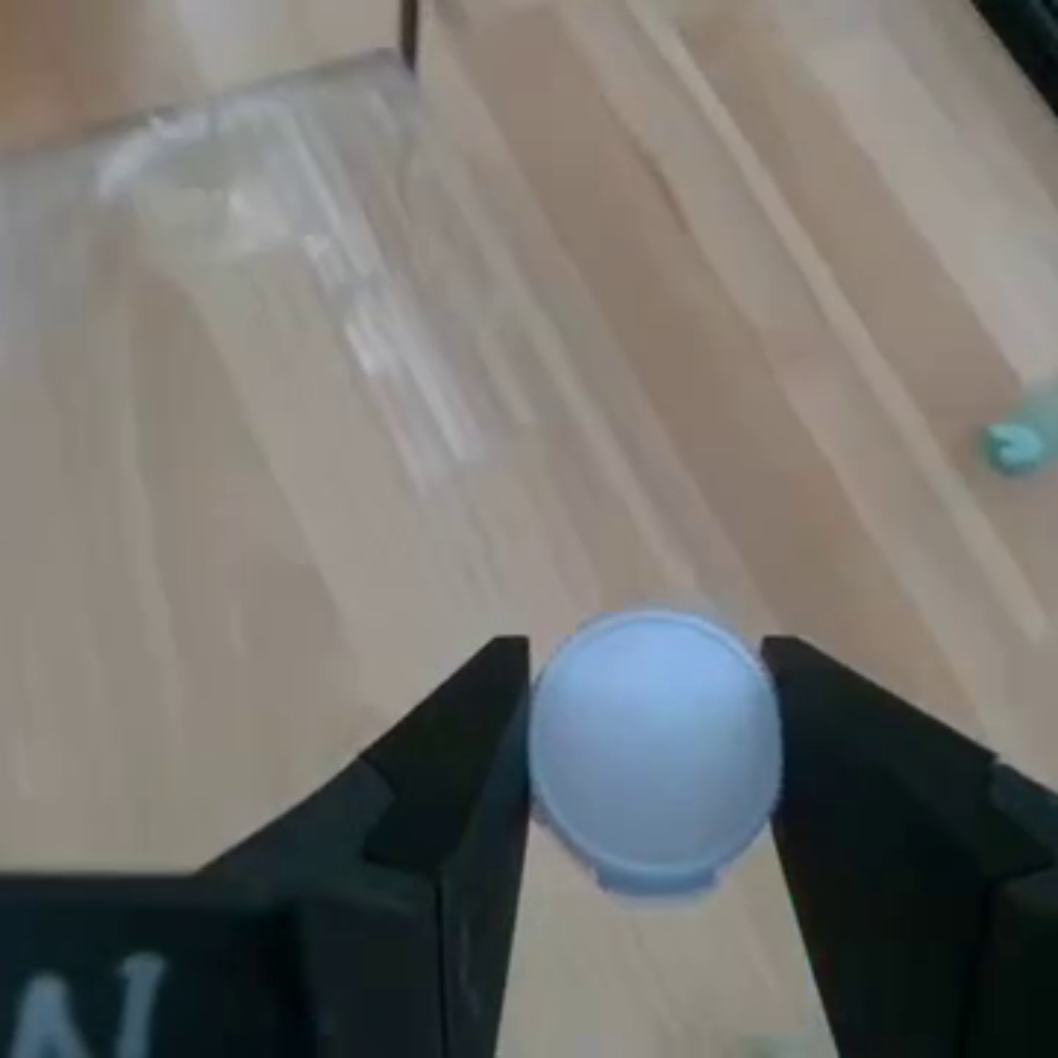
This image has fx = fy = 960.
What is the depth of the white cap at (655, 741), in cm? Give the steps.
Physical size ~ 2.8 cm
Edge pixels: (655, 609), (655, 894)
Apparent size = 894 - 609 = 285 px
Depth = focal length * physical size / apparent size = 960 * 2.8 / 285 = 9.4 cm
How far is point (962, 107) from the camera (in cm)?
41.4
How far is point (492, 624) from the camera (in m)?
0.256
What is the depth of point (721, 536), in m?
0.324
